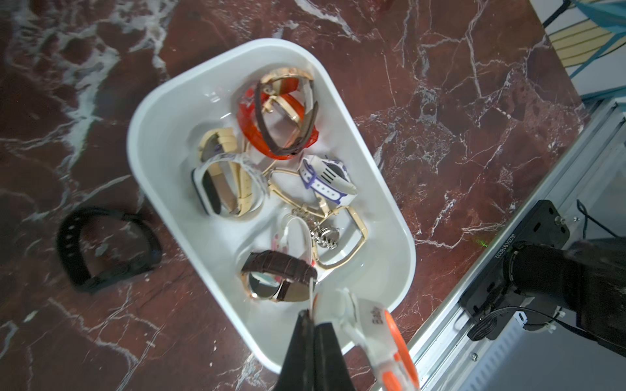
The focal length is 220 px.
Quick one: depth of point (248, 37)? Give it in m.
0.23 m
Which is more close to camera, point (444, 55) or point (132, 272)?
Point (132, 272)
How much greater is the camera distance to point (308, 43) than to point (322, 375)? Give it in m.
0.19 m
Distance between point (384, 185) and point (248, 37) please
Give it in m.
0.20 m
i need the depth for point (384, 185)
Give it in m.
0.20 m
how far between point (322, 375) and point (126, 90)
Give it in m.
0.27 m
